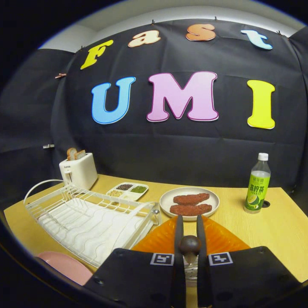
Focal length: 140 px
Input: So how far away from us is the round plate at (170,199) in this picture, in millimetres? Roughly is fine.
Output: 492
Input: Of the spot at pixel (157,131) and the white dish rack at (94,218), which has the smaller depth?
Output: white dish rack at (94,218)
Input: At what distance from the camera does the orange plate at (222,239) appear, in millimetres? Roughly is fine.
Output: 77
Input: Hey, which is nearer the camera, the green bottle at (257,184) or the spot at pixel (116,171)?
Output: green bottle at (257,184)
